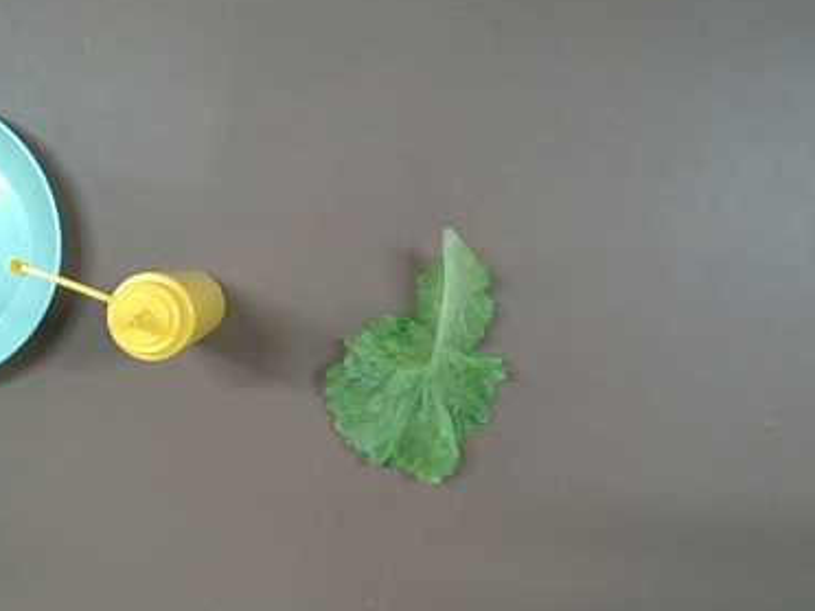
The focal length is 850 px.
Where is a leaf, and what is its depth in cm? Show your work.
Position in the image: (410, 388)
Edges: (359, 452), (491, 303)
Span in pixels = sqrt((491 - 359)^2 + (452 - 303)^2) = 199 px
Actual span: about 13.9 cm
Depth = focal length * actual span / span in pixels = 850 * 13.9 / 199 = 59.4 cm
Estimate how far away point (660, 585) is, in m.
0.619
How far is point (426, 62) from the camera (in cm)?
57.2
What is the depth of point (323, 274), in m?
0.594
